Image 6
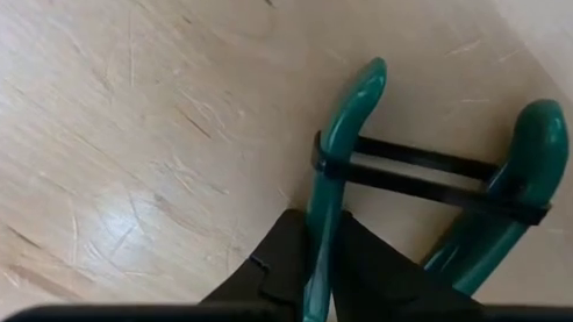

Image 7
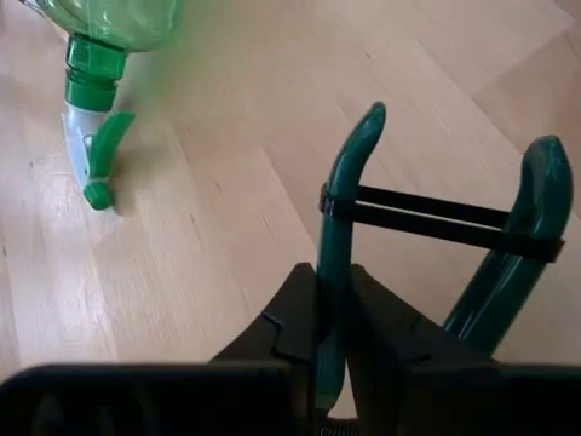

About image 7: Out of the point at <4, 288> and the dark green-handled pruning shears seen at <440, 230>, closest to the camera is the dark green-handled pruning shears seen at <440, 230>.
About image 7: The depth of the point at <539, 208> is 92 millimetres.
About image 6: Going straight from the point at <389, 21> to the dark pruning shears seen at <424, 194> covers 44 millimetres.
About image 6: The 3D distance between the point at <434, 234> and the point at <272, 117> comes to 59 millimetres.
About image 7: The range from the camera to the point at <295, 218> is 198 millimetres.
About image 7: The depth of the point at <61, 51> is 349 millimetres.
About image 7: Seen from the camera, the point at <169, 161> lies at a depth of 251 millimetres.
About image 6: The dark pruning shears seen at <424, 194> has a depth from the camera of 97 millimetres.
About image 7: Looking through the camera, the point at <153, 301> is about 232 millimetres away.
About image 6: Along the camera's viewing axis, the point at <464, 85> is 89 millimetres out.
